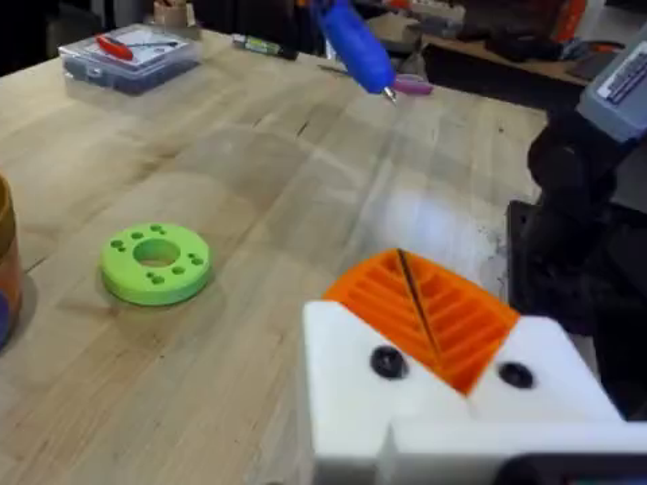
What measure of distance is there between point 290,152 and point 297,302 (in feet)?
0.883

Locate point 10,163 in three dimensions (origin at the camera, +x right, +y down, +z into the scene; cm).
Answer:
(-32.7, -8.3, 48.7)

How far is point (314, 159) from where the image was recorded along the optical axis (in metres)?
0.615

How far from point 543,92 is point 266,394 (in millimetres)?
1795

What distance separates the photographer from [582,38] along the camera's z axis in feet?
6.510

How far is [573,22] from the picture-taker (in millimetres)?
1926

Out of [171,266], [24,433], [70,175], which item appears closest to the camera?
[24,433]

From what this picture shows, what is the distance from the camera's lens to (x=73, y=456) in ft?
0.878

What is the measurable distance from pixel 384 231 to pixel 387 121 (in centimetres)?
29.6

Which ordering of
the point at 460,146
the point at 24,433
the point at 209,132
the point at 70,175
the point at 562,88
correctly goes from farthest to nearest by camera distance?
the point at 562,88 → the point at 460,146 → the point at 209,132 → the point at 70,175 → the point at 24,433

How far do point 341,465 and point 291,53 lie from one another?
0.932m

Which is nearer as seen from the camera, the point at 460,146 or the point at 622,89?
the point at 622,89

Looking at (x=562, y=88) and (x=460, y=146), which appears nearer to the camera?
(x=460, y=146)

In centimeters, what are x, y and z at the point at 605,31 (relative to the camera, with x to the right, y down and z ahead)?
(105.3, -79.1, 195.4)

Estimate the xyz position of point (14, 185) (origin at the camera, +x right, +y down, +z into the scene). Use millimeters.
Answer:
(-304, -57, 459)

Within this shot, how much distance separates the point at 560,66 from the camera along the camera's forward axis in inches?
71.06

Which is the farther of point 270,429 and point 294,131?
point 294,131

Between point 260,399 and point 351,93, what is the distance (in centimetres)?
62.1

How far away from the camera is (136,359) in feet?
1.078

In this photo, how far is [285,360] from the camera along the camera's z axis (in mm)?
354

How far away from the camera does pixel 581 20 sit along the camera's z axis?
1965 mm

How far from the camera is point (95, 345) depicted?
330 millimetres

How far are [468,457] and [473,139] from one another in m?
0.727
